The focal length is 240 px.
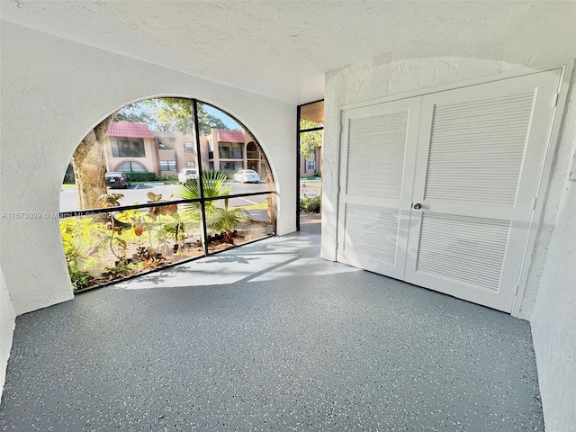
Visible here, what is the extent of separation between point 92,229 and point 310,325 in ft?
8.73

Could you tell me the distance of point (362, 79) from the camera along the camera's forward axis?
273 cm

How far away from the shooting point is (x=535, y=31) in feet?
6.00

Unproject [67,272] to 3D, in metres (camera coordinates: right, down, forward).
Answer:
(-2.28, 0.58, 2.45)

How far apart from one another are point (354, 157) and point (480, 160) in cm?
125

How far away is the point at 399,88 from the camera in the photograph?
8.19 feet

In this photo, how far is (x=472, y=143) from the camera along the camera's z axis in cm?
219

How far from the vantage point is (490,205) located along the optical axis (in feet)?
7.06

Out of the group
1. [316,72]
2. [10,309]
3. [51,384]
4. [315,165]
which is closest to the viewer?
[51,384]

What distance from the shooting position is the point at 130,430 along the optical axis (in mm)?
1255

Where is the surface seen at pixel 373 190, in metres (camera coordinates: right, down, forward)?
(1.04, -0.31, 2.88)

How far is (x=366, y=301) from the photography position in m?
2.44

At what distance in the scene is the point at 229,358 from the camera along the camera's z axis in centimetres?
173

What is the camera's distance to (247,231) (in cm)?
449

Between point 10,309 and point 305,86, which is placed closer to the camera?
point 10,309

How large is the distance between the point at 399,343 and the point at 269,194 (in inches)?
130

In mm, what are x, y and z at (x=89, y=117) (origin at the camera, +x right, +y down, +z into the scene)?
(-1963, -975, 2334)

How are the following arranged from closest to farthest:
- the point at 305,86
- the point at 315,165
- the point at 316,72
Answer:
the point at 316,72 → the point at 305,86 → the point at 315,165

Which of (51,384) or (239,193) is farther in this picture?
(239,193)

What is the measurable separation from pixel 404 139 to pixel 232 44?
201 cm

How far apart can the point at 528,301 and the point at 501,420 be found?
4.30ft

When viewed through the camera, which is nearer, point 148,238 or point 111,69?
point 111,69

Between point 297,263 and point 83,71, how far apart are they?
3184 mm
